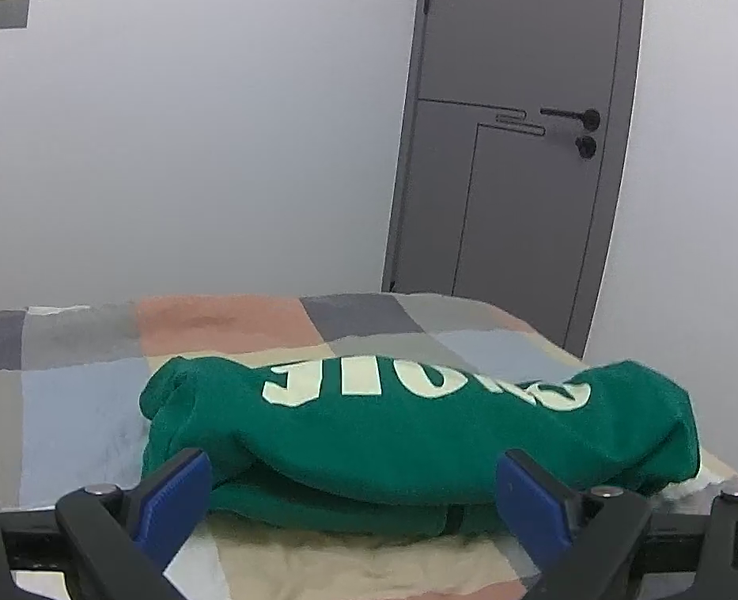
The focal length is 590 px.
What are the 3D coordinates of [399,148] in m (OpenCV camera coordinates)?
(0.109, -0.551, 2.082)

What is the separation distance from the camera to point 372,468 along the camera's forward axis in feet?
1.513

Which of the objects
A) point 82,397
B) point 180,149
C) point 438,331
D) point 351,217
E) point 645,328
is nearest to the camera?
point 82,397

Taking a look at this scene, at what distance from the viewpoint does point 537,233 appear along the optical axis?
1557 mm

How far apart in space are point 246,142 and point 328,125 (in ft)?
0.969

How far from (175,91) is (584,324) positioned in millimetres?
1351

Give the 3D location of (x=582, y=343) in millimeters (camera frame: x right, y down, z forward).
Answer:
(560, 109, 1464)

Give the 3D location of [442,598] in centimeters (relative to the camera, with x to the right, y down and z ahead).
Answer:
(6.1, 23.9, 42.8)

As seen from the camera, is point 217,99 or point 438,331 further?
point 217,99

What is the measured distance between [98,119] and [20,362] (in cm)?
109.4

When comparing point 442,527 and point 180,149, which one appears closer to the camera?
point 442,527

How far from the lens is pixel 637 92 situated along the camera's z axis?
123.6cm

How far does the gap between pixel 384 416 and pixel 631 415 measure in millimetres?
256

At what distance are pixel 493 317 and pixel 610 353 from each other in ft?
1.679

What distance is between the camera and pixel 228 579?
414mm

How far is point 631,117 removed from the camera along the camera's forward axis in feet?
4.138

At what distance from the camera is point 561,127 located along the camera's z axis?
1443mm

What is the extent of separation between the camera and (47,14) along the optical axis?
1349 mm

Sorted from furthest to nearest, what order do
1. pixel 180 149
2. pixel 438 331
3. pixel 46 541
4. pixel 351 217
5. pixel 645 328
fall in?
pixel 351 217 → pixel 180 149 → pixel 645 328 → pixel 438 331 → pixel 46 541

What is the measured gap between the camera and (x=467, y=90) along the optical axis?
5.651 ft

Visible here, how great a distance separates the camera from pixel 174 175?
5.651 feet

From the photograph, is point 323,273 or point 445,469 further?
point 323,273

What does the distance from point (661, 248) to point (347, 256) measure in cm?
118.7
